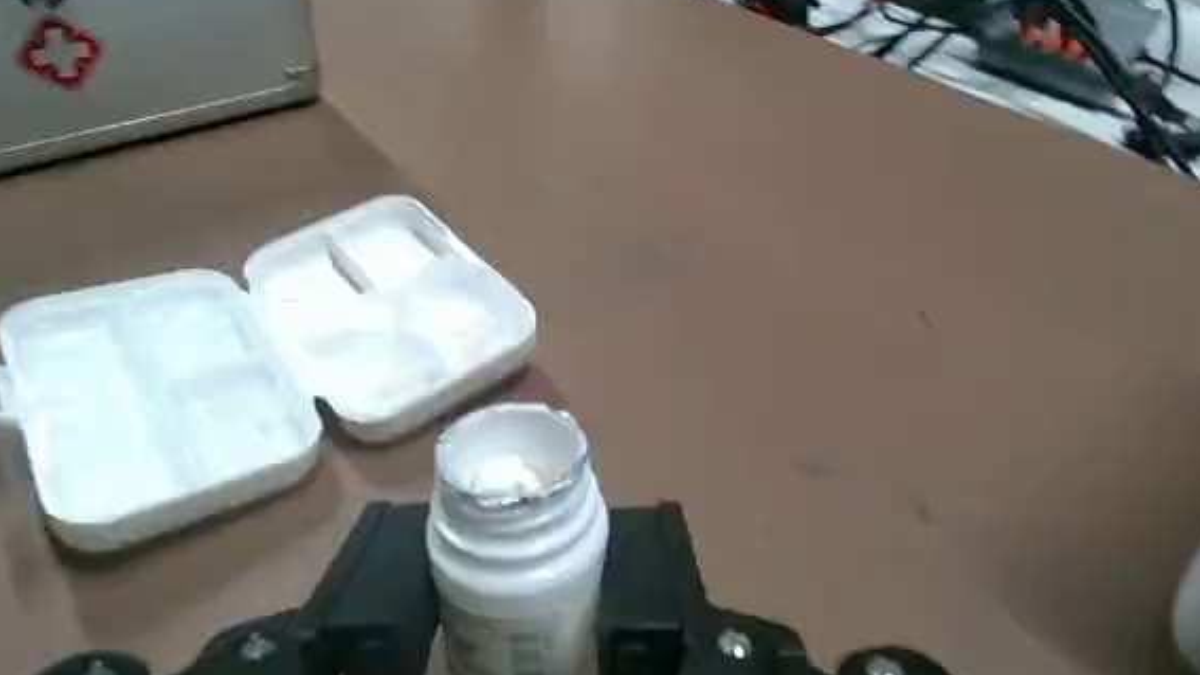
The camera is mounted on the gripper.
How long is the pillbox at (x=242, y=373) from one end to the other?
Probably 15.2 cm.
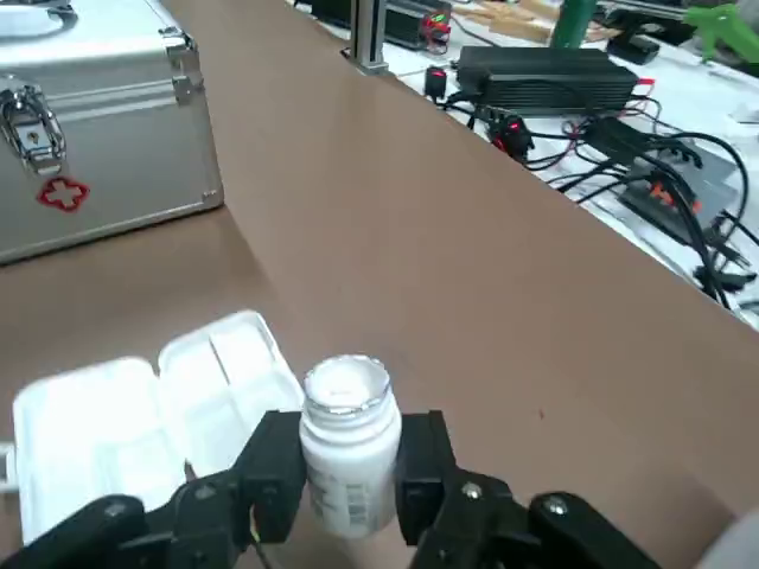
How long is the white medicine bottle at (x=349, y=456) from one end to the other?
Probably 5.3 cm.
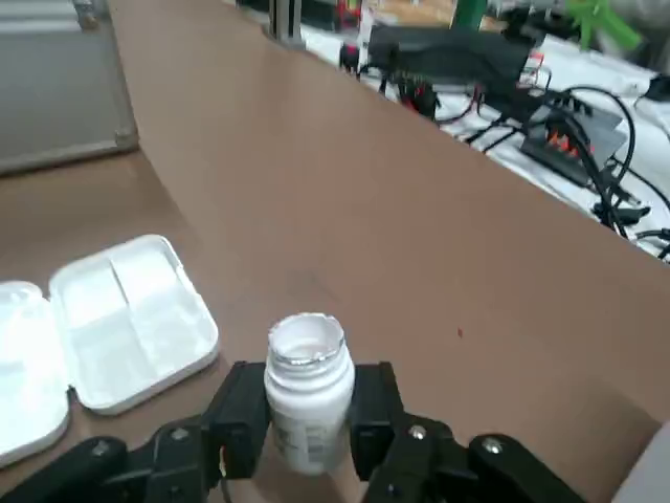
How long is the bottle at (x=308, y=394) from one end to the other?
Probably 5.4 cm.
